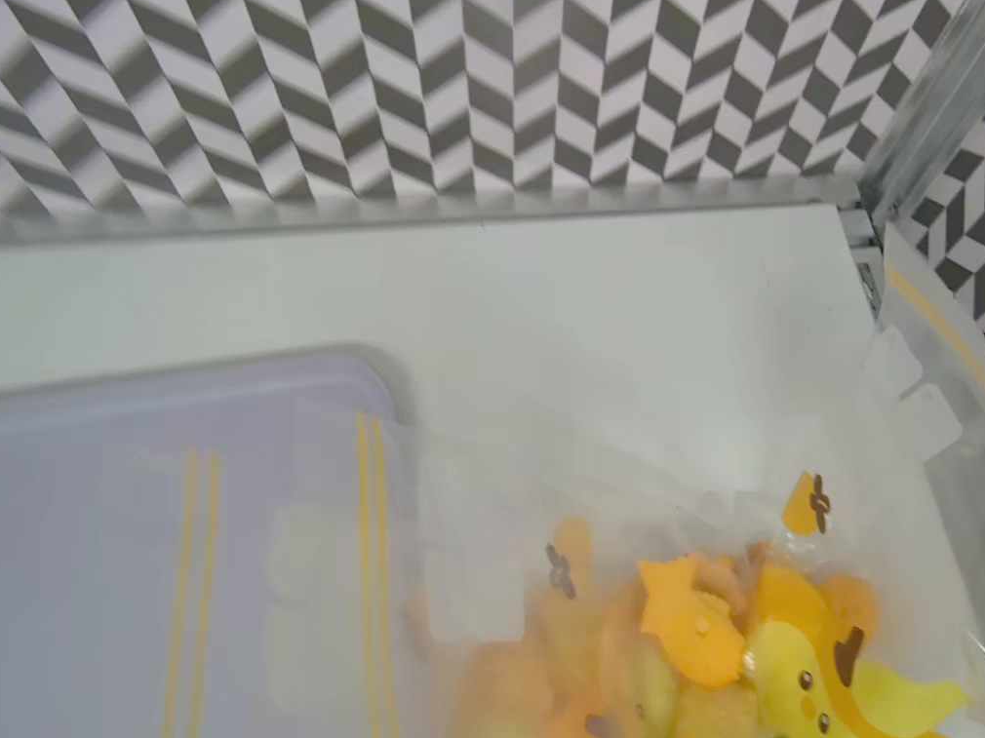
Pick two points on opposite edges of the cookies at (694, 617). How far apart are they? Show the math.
Actual size ≈ 3.3 cm
Opposite edges: (658, 641), (721, 600)
Apparent size = √((721 - 658)² + (641 - 600)²) = 75 px
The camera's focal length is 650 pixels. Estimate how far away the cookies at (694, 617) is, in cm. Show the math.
Depth = focal length · actual size / apparent size = 650 · 3.3 / 75 = 28.6 cm
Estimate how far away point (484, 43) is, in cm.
34.4
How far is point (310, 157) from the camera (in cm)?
38.3
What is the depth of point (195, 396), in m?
0.35
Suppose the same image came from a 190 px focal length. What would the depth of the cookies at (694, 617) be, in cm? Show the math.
Depth = focal length · actual size / apparent size = 190 · 3.3 / 75 = 8.4 cm
